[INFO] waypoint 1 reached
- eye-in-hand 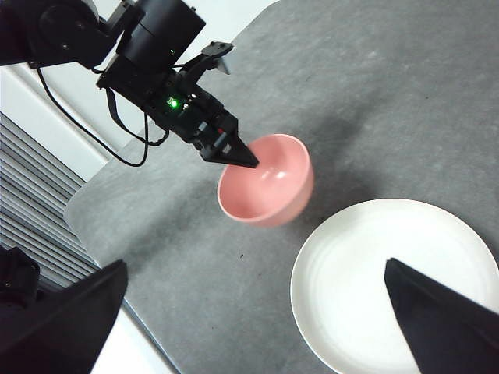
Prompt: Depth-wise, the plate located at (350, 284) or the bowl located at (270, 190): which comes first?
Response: The plate.

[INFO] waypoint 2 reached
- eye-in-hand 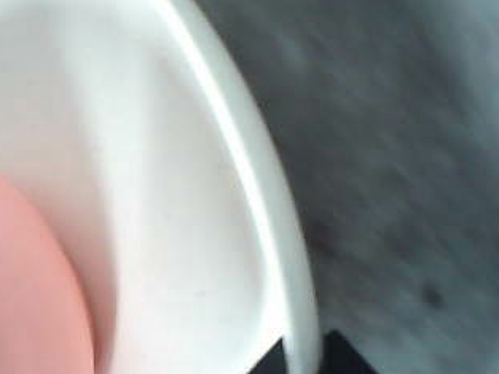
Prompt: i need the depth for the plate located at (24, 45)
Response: 175 millimeters.

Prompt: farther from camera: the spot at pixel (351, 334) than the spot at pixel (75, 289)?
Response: No.

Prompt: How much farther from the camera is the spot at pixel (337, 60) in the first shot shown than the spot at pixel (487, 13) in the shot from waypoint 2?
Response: 548 millimeters.

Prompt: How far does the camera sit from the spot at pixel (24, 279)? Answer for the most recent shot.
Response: 154 millimeters.

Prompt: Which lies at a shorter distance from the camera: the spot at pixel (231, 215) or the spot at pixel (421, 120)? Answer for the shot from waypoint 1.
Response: The spot at pixel (231, 215).

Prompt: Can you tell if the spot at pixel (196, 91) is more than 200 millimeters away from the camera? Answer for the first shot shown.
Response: Yes.

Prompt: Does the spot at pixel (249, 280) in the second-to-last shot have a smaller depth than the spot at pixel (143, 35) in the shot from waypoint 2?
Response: No.

